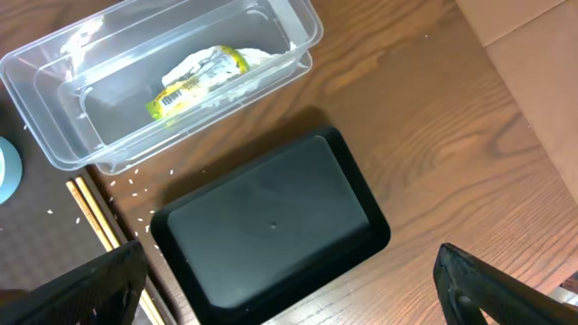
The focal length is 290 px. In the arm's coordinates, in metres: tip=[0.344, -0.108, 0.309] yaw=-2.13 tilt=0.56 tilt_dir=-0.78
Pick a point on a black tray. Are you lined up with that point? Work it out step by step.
Black tray: at (272, 230)
Where the gripper would land: (257, 211)
Offset right in the image ≈ 0.020 m
Offset up in the image ≈ -0.026 m
Image right, in the arm's axes = (cos(yaw), sin(yaw)) = (cos(-2.13), sin(-2.13)) = (-0.531, -0.848)
Image up, in the arm's axes = (-sin(yaw), cos(yaw)) = (0.848, -0.531)
Move = offset right · image right + offset up · image up = 0.020 · (-0.531, -0.848) + (-0.026) · (0.848, -0.531) = (-0.033, -0.003) m
New position = tip + move = (0.344, -0.108) + (-0.033, -0.003) = (0.311, -0.111) m
Length of the move = √((-0.033)² + (-0.003)²) = 0.033 m
Lined up (within 0.02 m)? 0.033 ≥ 0.02, so no
